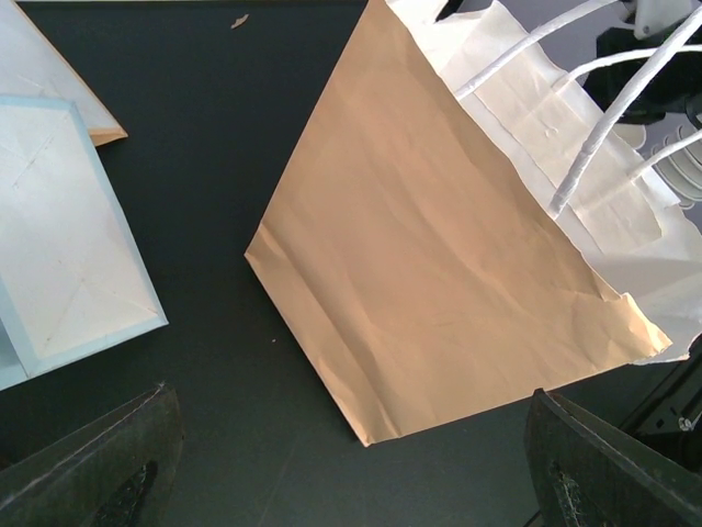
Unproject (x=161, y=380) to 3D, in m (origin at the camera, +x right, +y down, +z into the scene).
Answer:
(-0.157, 0.093, 0.353)

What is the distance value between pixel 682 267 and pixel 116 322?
1.259 feet

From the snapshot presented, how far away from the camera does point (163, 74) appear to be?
19.22 inches

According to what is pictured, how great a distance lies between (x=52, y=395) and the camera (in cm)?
32.1

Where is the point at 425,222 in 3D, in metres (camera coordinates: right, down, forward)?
(0.038, -0.023, 0.226)

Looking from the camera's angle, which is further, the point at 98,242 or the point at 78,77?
the point at 78,77

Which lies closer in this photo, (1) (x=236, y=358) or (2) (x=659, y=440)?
(1) (x=236, y=358)

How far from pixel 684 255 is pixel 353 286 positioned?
0.640ft

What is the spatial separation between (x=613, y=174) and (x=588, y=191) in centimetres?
2.0

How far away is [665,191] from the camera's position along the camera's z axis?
24.3 cm

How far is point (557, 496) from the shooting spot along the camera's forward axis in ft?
0.268

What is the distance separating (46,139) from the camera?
1.108ft

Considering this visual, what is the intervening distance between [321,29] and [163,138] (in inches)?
12.36

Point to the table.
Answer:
(219, 132)

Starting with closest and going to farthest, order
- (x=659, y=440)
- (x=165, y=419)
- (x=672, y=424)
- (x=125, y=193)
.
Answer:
1. (x=165, y=419)
2. (x=125, y=193)
3. (x=659, y=440)
4. (x=672, y=424)

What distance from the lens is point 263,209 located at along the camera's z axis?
1.506ft

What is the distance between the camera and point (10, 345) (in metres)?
0.289

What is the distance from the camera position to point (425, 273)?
0.240 metres
